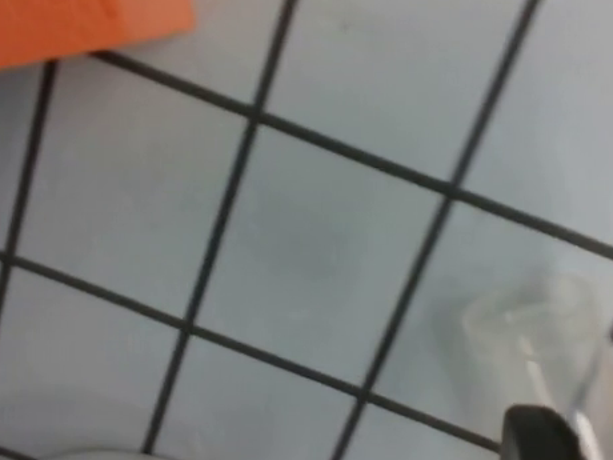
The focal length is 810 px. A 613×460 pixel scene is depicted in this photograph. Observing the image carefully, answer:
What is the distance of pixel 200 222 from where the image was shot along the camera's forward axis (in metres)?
0.162

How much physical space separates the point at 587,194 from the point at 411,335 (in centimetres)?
4.3

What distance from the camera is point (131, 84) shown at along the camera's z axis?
0.521 ft

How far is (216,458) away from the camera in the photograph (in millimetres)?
175

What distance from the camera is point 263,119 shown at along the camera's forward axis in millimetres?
154

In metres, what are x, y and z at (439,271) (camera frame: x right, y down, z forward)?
(0.026, 0.008, 0.155)

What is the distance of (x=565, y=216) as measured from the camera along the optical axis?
149 mm

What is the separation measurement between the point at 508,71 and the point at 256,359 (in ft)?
0.246

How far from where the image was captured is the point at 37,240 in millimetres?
171

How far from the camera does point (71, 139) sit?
0.164m

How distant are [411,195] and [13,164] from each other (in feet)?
0.262

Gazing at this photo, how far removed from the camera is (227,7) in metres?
0.151

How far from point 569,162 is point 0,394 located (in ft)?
0.422

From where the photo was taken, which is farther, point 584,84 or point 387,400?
point 387,400

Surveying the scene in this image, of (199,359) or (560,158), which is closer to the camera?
(560,158)

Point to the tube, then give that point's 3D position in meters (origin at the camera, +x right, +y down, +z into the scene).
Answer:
(544, 330), at (0.043, 0.018, 0.147)

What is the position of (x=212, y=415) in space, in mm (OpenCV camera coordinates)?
(-20, 40, 173)
